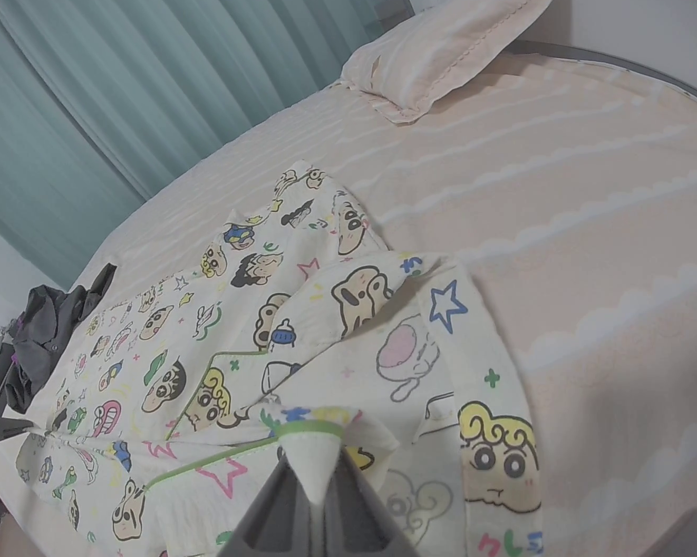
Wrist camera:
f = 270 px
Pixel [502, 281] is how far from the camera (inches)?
Somewhere near 6.2 inches.
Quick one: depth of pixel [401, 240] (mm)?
Roughly 211 millimeters.
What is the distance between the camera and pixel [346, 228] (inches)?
It's 8.4 inches away.
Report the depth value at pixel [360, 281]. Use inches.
Estimated at 6.5 inches.
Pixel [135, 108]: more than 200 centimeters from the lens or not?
No.
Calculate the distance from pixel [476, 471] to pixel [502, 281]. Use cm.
Best guess: 10.9 centimeters.
